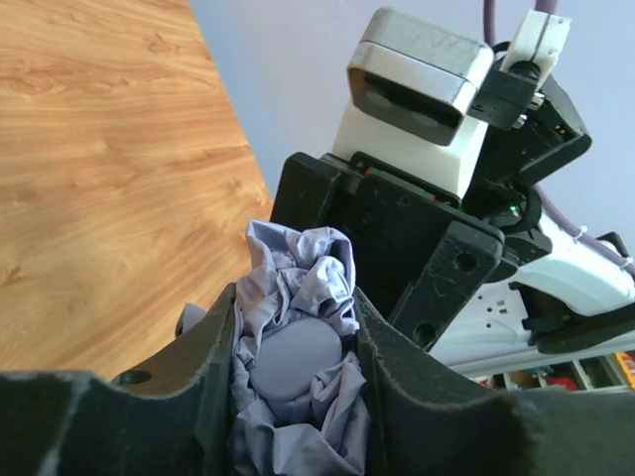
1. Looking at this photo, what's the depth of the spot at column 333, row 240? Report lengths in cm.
Approx. 12.8 centimetres.
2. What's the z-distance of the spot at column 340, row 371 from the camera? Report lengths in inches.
Approx. 4.1 inches.
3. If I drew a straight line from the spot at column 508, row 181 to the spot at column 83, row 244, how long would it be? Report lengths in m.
Approx. 0.359 metres.
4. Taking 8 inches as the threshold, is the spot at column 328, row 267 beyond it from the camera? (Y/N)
N.
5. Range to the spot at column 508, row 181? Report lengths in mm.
Approx. 247 millimetres.
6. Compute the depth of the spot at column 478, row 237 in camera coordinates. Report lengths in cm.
Approx. 16.3 centimetres.
